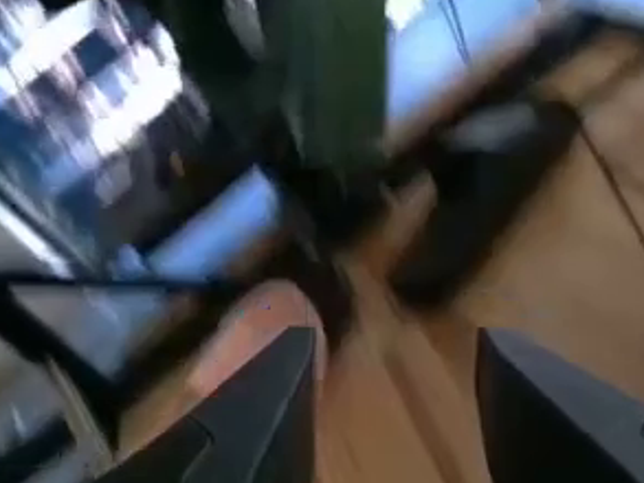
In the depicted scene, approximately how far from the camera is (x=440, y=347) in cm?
58.6

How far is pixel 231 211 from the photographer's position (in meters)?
1.060

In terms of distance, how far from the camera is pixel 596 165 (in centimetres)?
62.6

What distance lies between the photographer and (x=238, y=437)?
69 millimetres

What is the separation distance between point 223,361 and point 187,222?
21.29 inches

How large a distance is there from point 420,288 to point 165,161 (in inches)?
26.10

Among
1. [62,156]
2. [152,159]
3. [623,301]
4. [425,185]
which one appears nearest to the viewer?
[623,301]

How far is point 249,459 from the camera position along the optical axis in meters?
0.065

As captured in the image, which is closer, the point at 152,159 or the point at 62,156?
the point at 152,159

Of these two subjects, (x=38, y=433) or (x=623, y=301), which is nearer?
(x=623, y=301)

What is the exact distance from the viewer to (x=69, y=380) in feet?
2.692

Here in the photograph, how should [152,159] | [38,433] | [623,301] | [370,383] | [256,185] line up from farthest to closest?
[152,159] > [256,185] > [38,433] > [370,383] > [623,301]

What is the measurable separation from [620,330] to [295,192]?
1.462 feet

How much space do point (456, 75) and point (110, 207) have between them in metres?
0.666

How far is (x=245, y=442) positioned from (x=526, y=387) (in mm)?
35

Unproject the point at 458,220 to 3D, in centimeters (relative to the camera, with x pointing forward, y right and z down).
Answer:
(64.6, 12.5, -1.9)

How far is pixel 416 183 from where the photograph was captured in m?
0.795

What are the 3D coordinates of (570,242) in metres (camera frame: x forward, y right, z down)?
(0.578, 0.204, 0.001)

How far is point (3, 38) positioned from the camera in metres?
3.240

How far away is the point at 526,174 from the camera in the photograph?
0.653 meters

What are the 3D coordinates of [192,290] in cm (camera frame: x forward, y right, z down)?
(83.8, -15.1, 5.8)

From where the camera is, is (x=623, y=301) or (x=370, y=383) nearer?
(x=623, y=301)

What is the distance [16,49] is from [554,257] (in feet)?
10.636
